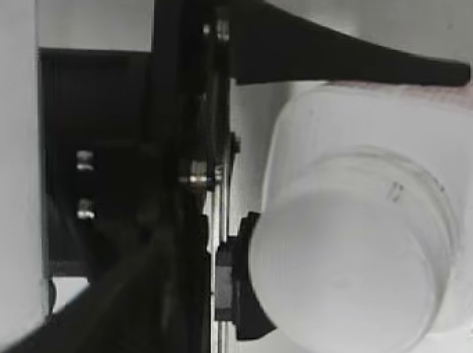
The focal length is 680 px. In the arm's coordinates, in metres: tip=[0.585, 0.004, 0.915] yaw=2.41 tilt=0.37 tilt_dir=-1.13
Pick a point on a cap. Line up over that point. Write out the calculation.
Cap: at (346, 276)
Where the gripper would land: (347, 260)
Offset right in the picture ≈ 0.000 m
Offset up in the picture ≈ -0.003 m
Picture right, in the arm's axes = (cos(yaw), sin(yaw)) = (cos(2.41), sin(2.41)) = (-0.744, 0.668)
Picture up, in the arm's axes = (-sin(yaw), cos(yaw)) = (-0.668, -0.744)
Move = offset right · picture right + offset up · picture up = 0.000 · (-0.744, 0.668) + (-0.003) · (-0.668, -0.744) = (0.002, 0.002) m
New position = tip + move = (0.585, 0.004) + (0.002, 0.002) = (0.587, 0.006) m
Length of the move = √(0.002² + 0.002²) = 0.003 m
Already lined up (within 0.02 m)? 0.003 < 0.02, so yes
